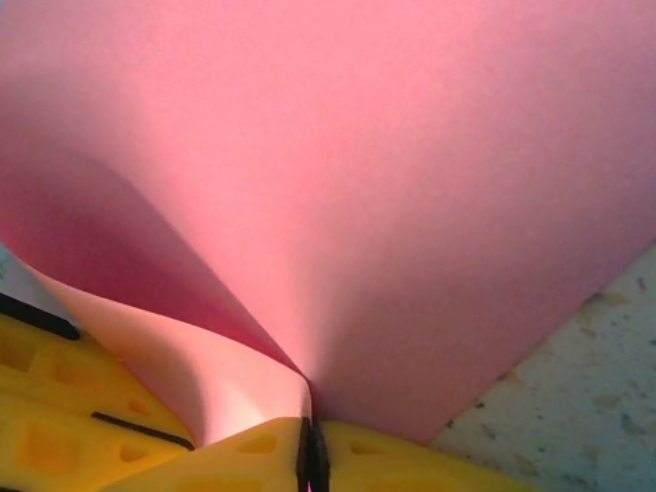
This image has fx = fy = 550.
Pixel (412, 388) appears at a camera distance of 78 mm.
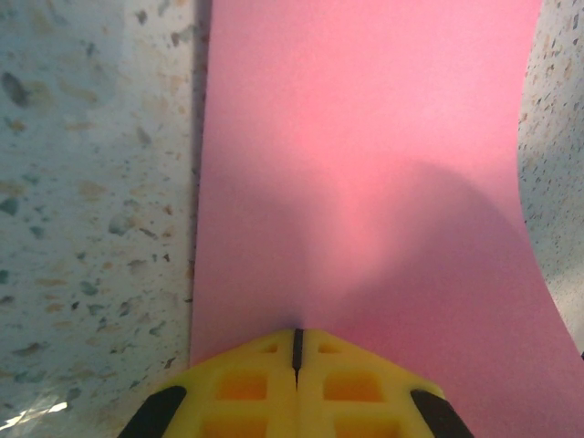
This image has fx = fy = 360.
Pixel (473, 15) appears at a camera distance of 86 mm.
